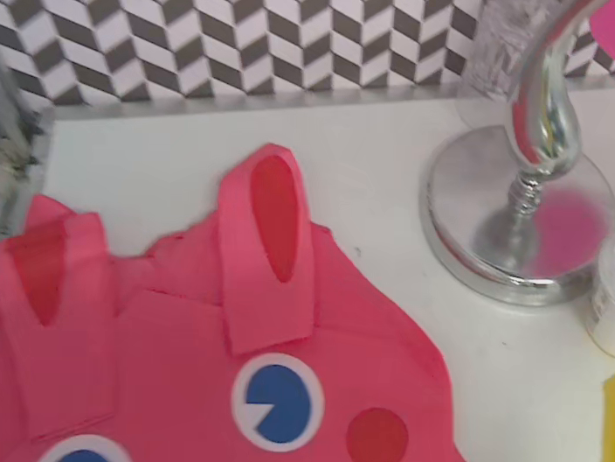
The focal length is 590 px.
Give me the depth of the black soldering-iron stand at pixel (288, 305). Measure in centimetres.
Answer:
This image doesn't seem to have a black soldering-iron stand in it.
Tell me if the chrome stand at pixel (525, 219) is nearer to the camera than 99 cm. Reply YES or NO.
Answer:
YES
